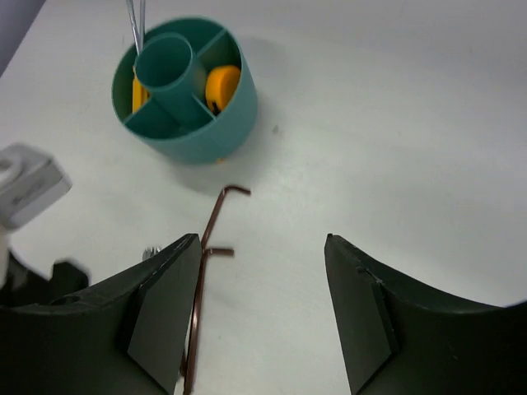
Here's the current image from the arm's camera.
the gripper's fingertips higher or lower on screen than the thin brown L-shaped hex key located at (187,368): higher
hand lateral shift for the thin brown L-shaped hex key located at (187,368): left 3.1 inches
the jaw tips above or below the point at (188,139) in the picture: below
